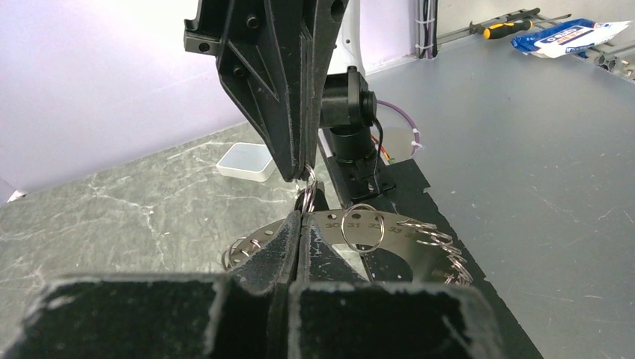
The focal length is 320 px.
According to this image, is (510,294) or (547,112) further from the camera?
(547,112)

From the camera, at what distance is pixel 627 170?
0.399 metres

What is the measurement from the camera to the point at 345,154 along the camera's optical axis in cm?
50.1

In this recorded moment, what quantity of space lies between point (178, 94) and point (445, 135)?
0.548 metres

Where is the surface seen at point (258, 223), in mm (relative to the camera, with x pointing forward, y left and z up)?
(487, 87, -63)

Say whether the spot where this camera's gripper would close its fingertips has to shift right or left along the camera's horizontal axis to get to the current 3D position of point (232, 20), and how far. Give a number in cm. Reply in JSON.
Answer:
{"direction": "left", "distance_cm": 3.5}

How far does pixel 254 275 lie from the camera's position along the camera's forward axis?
7.8cm

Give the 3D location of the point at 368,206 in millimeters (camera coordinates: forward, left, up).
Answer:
(418, -66, -32)

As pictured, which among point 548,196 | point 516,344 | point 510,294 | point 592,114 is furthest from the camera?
point 592,114

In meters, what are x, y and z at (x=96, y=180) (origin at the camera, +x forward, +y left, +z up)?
(0.684, 0.471, 0.002)

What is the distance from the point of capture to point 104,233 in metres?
0.556

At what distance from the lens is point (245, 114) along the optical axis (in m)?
0.175

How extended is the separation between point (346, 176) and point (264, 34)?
350 millimetres

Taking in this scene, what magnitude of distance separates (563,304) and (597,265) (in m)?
0.060

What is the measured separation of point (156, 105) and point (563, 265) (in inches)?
29.74

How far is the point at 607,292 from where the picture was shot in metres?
0.311

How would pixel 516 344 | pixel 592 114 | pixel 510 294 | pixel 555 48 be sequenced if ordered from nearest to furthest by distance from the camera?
pixel 516 344 < pixel 510 294 < pixel 592 114 < pixel 555 48

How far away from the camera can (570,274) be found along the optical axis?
1.081 feet

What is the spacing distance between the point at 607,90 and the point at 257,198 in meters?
0.584

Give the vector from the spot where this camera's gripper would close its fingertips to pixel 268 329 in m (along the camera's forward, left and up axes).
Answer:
(-0.098, 0.002, -0.006)

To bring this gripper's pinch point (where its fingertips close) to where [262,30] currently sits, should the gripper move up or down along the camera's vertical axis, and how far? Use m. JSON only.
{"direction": "up", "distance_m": 0.093}

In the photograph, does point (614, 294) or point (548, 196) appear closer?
point (614, 294)

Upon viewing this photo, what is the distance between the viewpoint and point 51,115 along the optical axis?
0.667 m

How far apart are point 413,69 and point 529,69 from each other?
0.700ft

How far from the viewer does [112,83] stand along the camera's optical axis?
65.2 cm

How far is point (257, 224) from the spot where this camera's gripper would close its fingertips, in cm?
35.0

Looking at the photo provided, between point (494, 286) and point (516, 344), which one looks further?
point (494, 286)
